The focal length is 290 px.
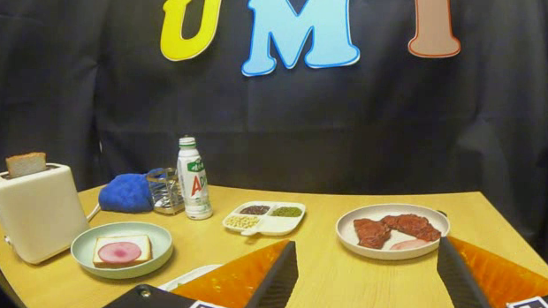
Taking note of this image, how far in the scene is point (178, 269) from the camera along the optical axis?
1.435 ft

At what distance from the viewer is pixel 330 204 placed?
699 mm

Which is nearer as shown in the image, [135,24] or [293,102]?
[293,102]

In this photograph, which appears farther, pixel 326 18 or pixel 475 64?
pixel 326 18

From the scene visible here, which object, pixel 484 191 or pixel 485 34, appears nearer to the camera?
pixel 485 34

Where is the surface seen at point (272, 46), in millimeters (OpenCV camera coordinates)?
(-19, -345, 777)

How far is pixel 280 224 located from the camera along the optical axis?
22.70 inches

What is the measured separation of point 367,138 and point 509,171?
16.11 inches

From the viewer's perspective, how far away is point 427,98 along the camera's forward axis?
2.136 feet

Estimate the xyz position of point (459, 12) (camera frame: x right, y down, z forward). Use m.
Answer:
(0.455, -0.428, 0.553)

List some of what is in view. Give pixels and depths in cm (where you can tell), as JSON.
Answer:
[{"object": "pale green plate", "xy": [83, 252]}, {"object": "blue cloth", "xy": [126, 192], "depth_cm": 66.8}, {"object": "plastic bottle", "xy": [194, 178], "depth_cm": 63.1}, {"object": "round pink slice", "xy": [119, 251]}, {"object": "white tray", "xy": [190, 277]}, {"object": "white plate", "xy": [351, 239]}]

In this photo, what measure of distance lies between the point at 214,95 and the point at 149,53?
1.286ft

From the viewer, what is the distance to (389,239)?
0.453 metres

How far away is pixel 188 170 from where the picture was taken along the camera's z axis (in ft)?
2.053

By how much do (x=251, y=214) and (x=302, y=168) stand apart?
247mm

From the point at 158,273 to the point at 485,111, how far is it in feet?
2.758

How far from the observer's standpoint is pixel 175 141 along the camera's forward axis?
0.979m

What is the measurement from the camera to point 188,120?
37.06 inches
